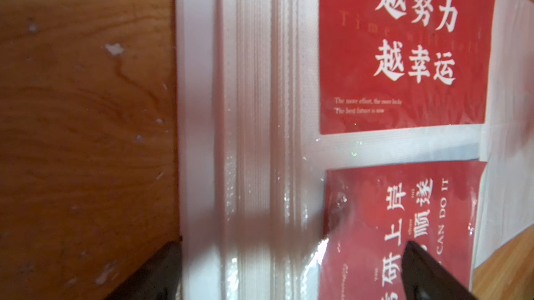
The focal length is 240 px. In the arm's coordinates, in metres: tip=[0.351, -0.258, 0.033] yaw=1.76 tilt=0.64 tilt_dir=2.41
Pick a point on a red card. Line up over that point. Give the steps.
Red card: pixel (406, 6)
Where the gripper would land: (274, 242)
Error right in the picture ≈ 0.075 m
Error up in the picture ≈ 0.104 m
Picture right, in the arm's axes = (cos(yaw), sin(yaw)) = (cos(1.76), sin(1.76)) = (-0.188, 0.982)
Picture up, in the arm's axes = (-sin(yaw), cos(yaw)) = (-0.982, -0.188)
Move = error right × picture right + error up × picture up = 0.075 × (-0.188, 0.982) + 0.104 × (-0.982, -0.188) = (-0.116, 0.054) m
Goal = tip + move = (0.351, -0.258) + (-0.116, 0.054) = (0.235, -0.204) m
Length of the move = √((-0.116)² + 0.054²) = 0.128 m
Lined up already (within 0.02 m)? 0.128 ≥ 0.02, so no
